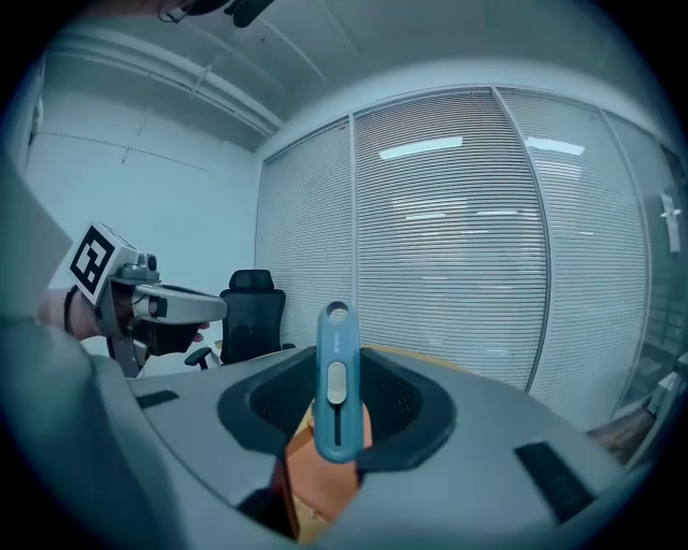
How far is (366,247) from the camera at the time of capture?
0.964 meters

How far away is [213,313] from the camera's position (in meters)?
0.152

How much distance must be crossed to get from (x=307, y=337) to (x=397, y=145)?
4.899 ft

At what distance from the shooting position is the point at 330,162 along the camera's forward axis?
1.105 meters

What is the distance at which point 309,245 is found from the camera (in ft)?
3.897

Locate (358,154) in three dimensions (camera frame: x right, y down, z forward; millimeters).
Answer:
(102, -822, 986)

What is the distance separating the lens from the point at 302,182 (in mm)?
1238

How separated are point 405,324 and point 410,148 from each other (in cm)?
105.4

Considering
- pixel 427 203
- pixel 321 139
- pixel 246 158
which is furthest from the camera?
pixel 246 158

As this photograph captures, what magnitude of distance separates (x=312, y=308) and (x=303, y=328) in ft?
0.626

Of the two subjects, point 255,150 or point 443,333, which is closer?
point 443,333

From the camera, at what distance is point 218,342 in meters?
1.246

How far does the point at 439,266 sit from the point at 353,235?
0.529 meters

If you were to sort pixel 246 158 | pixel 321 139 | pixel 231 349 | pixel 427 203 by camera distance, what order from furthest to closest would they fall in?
pixel 246 158 > pixel 321 139 > pixel 231 349 > pixel 427 203

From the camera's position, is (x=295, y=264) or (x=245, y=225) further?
(x=245, y=225)

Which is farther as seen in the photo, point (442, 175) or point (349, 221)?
point (349, 221)

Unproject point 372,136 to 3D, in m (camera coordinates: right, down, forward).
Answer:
(0.200, -0.942, 0.933)

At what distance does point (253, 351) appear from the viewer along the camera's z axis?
1.040 meters

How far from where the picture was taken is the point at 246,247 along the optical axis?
5.218 ft

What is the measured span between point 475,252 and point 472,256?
23 mm

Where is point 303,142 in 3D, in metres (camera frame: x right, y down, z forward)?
(-0.374, -1.209, 1.256)

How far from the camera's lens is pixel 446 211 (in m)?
0.740

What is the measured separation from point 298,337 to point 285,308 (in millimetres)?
266
